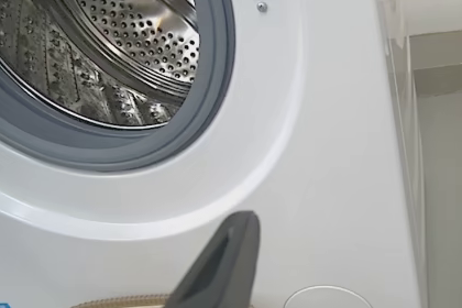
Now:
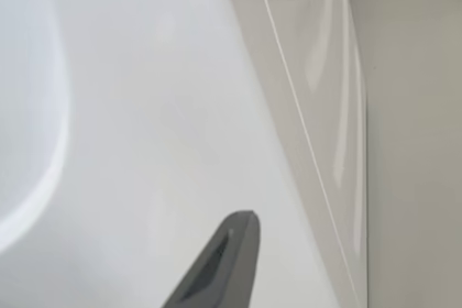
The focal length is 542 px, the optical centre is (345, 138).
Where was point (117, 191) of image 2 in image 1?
[299, 177]
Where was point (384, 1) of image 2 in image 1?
[439, 107]
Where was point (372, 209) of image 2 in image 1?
[430, 249]
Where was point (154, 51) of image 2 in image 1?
[344, 93]
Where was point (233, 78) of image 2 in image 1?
[380, 109]
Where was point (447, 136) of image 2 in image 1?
out of view
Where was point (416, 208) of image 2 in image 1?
out of view
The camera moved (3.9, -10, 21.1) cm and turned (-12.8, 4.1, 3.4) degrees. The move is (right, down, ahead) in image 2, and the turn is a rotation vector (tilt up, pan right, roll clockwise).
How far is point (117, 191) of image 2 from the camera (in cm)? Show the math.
In image 1: (299, 177)
Lens distortion: small
With the camera's turn undone = (299, 177) rotated by (12.8, -4.1, -3.4) degrees = (258, 59)
Parallax in x = 258 − 117 = 141 px
Pixels from centre = 258 − 345 = -87 px
Depth = (focal length × move right − pixels from centre × move ahead) / parallax = (542 × 3.9 − (-87) × 21.1) / 141 = (2113.8 − (-1835.7)) / 141 = 3949.5 / 141 = 28.0 cm
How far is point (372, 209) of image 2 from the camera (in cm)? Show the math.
In image 1: (430, 249)
Lens distortion: small
With the camera's turn undone = (430, 249) rotated by (12.8, -4.1, -3.4) degrees = (392, 122)
Parallax in y = 122 − 209 = -87 px
Pixels from centre = 122 − 138 = -16 px
Depth = (focal length × move down − pixels from centre × move ahead) / parallax = (542 × (-10) − (-16) × 21.1) / (-87) = (-5420 − (-337.6)) / (-87) = -5082.4 / (-87) = 58.4 cm
